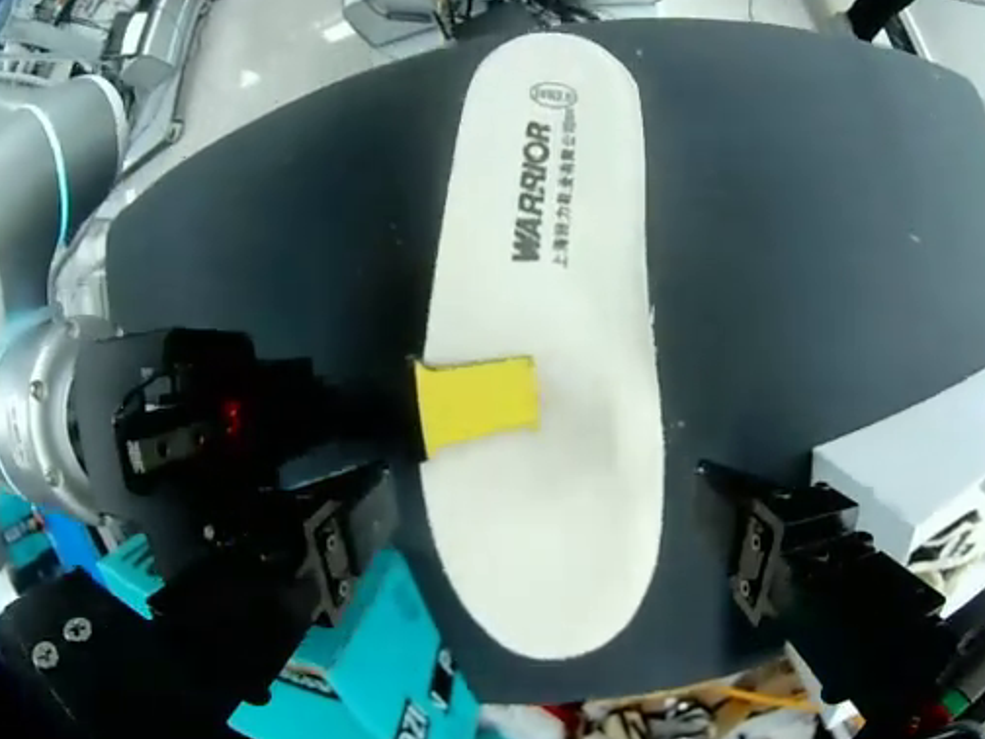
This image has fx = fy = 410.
The span of the insole near x=544, y=515 from edge to edge is 7.4 centimeters.
The camera sees the insole near x=544, y=515 at a depth of 13.0 centimeters.
